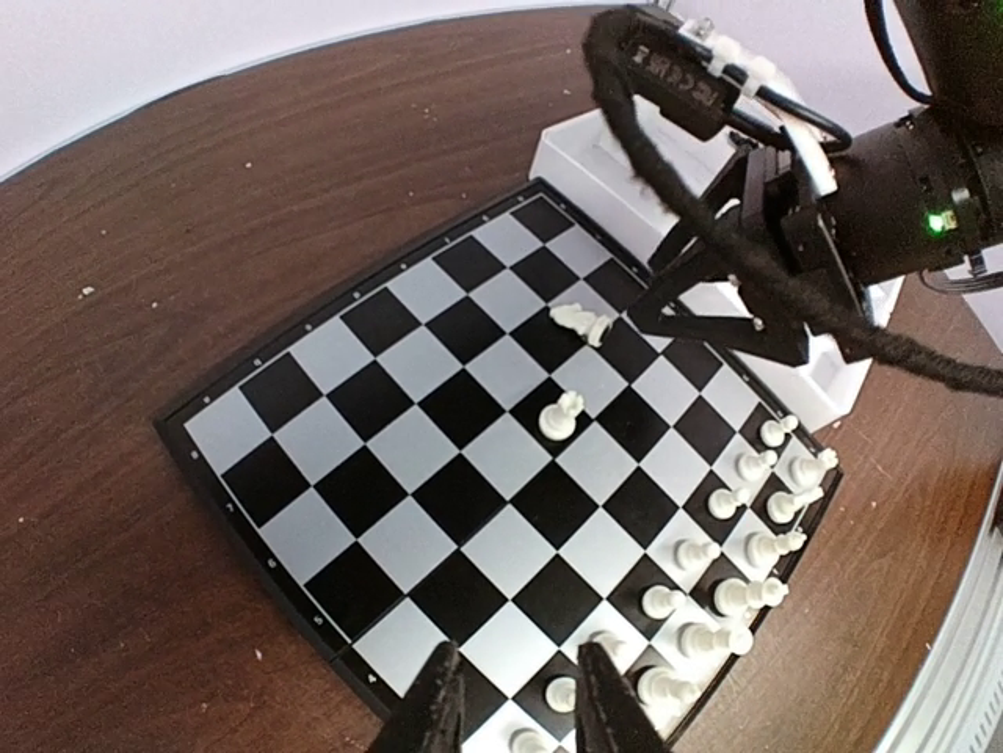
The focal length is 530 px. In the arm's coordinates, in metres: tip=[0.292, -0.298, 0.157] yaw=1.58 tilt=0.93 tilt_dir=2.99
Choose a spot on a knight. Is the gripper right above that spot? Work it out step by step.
Knight: at (583, 325)
Where the gripper would land: (450, 654)
Error right in the picture ≈ 0.061 m
Error up in the picture ≈ 0.171 m
Picture right, in the arm's axes = (cos(yaw), sin(yaw)) = (cos(1.58), sin(1.58)) = (-0.009, 1.000)
Picture up, in the arm's axes = (-sin(yaw), cos(yaw)) = (-1.000, -0.009)
Move = error right × picture right + error up × picture up = 0.061 × (-0.009, 1.000) + 0.171 × (-1.000, -0.009) = (-0.172, 0.059) m
Goal = tip + move = (0.292, -0.298) + (-0.172, 0.059) = (0.120, -0.239) m
Length of the move = √((-0.172)² + 0.059²) = 0.182 m
Lined up (within 0.02 m)? 0.182 ≥ 0.02, so no
